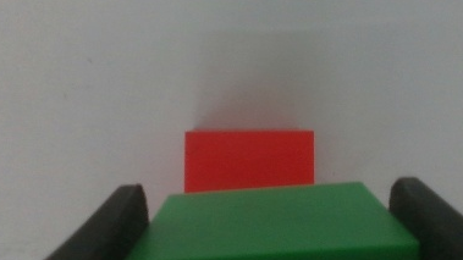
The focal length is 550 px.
Which would a lidar pulse from the camera bounce back from later: the red cube at column 235, row 159 or the green cube at column 297, row 244? the red cube
If two balls were rolled at equal speed straight from the camera, one to the red cube at column 235, row 159 and one to the green cube at column 297, row 244, which object would be hit later, the green cube at column 297, row 244 or the red cube at column 235, row 159? the red cube
